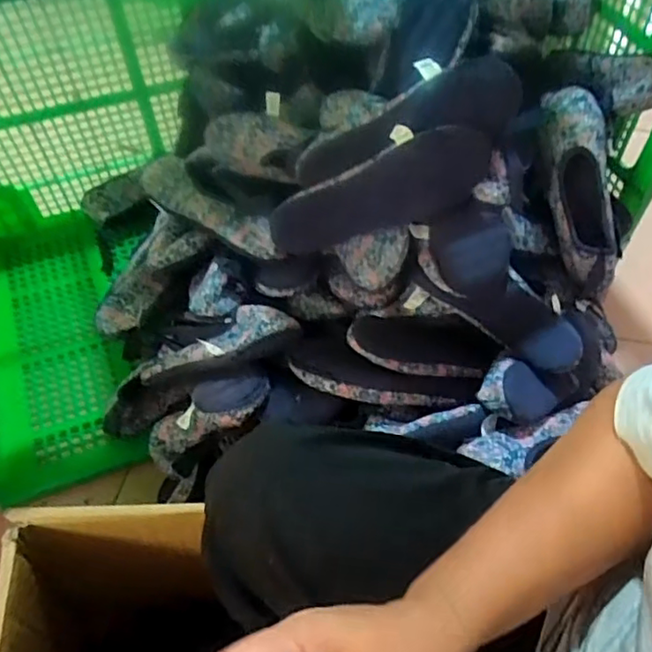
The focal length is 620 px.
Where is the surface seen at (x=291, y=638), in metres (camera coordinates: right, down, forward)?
(-0.017, 0.159, 0.306)

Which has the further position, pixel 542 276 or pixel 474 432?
pixel 542 276

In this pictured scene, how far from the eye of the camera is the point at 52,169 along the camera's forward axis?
1.16m

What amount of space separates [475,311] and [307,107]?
45.3 centimetres

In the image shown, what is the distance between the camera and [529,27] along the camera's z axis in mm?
840

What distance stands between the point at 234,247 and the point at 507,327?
1.194 ft

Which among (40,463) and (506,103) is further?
(40,463)

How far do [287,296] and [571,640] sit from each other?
0.52 m

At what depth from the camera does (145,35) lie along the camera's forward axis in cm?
103.1

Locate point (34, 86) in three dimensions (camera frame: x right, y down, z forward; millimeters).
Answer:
(-464, -383, 1054)

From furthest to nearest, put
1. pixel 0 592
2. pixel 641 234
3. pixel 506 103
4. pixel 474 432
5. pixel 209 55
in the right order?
pixel 641 234
pixel 209 55
pixel 506 103
pixel 474 432
pixel 0 592

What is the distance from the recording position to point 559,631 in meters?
0.40

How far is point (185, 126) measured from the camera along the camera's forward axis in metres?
1.10

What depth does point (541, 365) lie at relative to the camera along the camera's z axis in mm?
698

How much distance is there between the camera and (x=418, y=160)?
709mm

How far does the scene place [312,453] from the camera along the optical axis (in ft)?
1.47

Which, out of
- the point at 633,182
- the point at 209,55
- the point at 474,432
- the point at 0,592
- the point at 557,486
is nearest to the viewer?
the point at 557,486

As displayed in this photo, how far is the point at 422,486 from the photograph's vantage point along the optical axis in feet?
1.44

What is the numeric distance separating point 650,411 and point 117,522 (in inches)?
18.67

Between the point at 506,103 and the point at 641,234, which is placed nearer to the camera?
the point at 506,103

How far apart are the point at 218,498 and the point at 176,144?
0.86 m

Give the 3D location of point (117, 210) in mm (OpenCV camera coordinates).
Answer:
(-379, -210, 1179)

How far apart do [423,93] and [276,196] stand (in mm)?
277
